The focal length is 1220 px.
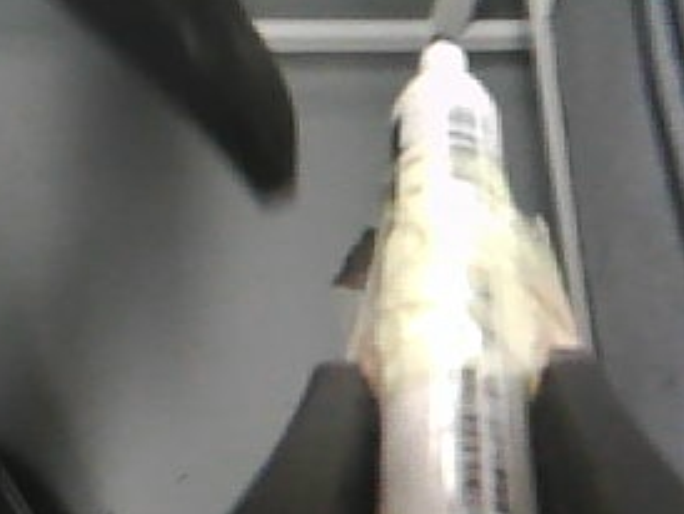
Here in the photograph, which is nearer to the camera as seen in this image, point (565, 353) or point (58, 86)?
point (565, 353)

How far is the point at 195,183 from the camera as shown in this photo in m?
1.210

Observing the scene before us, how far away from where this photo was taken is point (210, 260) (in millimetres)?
1176

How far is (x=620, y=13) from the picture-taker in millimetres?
615

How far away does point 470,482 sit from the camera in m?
0.101

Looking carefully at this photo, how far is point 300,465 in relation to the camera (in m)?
0.095

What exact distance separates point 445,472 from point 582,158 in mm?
609

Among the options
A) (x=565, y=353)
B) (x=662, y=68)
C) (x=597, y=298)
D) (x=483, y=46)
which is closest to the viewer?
(x=565, y=353)

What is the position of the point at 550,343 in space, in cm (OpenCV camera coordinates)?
(2.1, 0.9, 12.6)

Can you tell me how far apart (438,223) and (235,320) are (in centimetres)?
102.7

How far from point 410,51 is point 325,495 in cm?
117.7

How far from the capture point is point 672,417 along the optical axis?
57.1 centimetres

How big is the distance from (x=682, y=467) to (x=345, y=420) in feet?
1.624

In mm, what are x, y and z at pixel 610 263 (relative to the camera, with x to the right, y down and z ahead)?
(144, 4, 653)

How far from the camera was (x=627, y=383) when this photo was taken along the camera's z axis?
635mm

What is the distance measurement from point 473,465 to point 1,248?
111.2cm

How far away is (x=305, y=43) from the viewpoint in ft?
4.014

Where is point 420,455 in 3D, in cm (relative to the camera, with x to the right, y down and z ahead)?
(0.7, 1.7, 10.5)

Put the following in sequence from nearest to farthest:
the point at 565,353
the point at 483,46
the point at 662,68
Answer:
the point at 565,353
the point at 662,68
the point at 483,46

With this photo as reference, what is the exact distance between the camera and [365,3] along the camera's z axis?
4.015 ft

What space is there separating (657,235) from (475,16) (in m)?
0.658

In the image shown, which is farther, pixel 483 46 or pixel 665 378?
pixel 483 46
